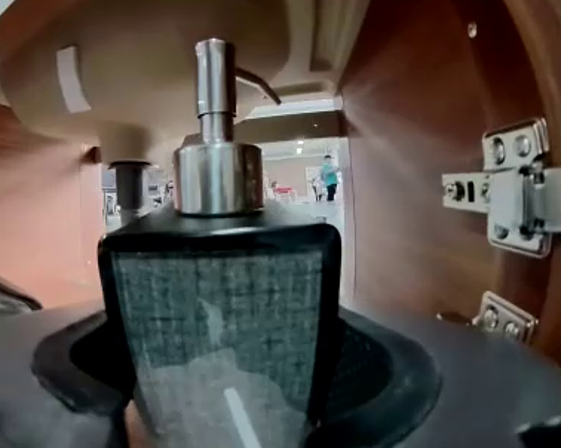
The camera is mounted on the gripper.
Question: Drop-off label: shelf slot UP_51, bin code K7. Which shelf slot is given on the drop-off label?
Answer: The shelf slot is UP_51.

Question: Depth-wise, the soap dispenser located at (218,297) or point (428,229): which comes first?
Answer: the soap dispenser located at (218,297)

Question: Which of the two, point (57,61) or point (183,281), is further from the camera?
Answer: point (57,61)

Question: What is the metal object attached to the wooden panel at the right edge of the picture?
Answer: It is a cabinet door hinge.

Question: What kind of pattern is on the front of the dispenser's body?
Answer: It has a woven, fabric-like crosshatch pattern.

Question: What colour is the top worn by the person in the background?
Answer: The person's top is teal.

